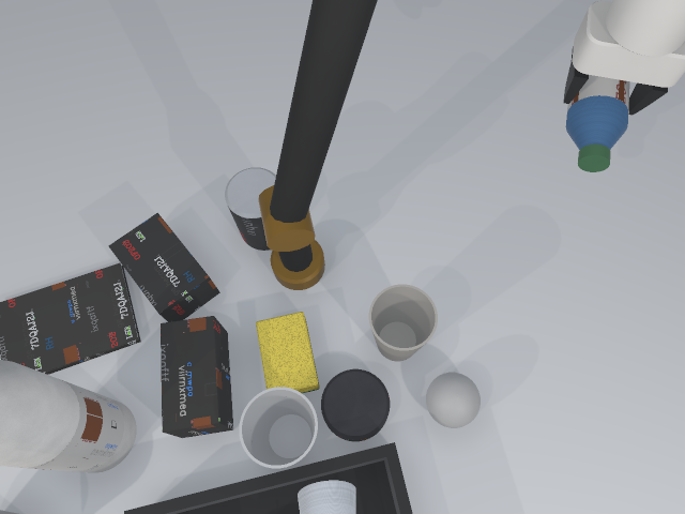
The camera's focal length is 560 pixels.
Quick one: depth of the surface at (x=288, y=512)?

approximately 66.9 centimetres

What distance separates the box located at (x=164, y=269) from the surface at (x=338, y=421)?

approximately 29.4 centimetres

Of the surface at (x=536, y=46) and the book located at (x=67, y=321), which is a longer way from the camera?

the surface at (x=536, y=46)

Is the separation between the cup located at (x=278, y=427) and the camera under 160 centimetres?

yes

